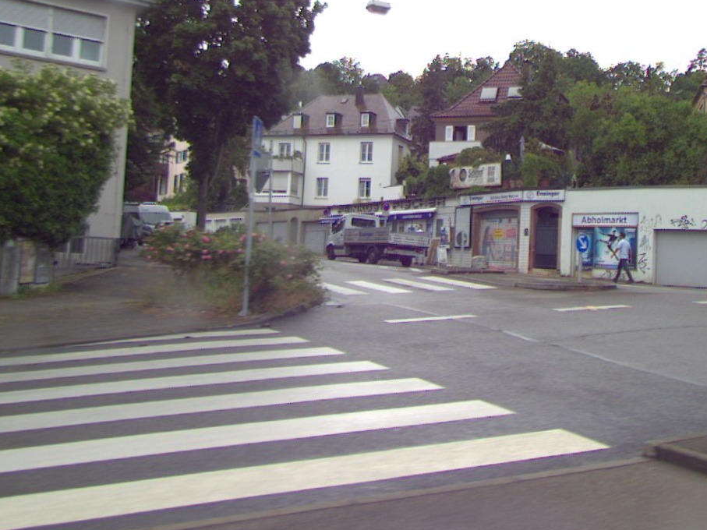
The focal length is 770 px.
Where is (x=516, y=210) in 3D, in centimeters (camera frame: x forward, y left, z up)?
(3196, -691, 220)

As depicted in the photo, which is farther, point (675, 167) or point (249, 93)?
point (675, 167)

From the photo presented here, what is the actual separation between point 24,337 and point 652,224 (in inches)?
949

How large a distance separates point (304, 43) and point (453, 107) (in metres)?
24.2

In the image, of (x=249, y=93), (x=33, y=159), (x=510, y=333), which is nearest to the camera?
(x=510, y=333)

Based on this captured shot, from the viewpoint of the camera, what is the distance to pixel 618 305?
485 inches

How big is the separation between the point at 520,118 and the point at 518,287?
25.3m

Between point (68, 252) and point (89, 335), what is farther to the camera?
point (68, 252)

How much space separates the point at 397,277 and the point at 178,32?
14151 millimetres

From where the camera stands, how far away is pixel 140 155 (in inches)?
1554

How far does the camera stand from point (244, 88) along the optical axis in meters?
29.3

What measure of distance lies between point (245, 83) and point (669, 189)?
53.2 ft

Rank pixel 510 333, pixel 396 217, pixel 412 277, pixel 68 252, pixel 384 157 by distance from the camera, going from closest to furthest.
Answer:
pixel 510 333
pixel 412 277
pixel 68 252
pixel 396 217
pixel 384 157

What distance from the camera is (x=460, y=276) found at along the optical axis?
18747 mm

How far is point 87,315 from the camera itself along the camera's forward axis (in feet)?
40.0

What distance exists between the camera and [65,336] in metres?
9.62

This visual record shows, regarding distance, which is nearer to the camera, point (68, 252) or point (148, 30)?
point (68, 252)

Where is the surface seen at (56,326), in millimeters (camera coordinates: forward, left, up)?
(10472, 3885, -768)

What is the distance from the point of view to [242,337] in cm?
949

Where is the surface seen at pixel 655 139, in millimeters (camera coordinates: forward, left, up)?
(35019, -14248, 5682)

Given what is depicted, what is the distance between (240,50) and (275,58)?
1.48 meters

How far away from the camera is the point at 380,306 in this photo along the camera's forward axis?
41.7 feet

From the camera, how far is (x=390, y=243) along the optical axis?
109 ft
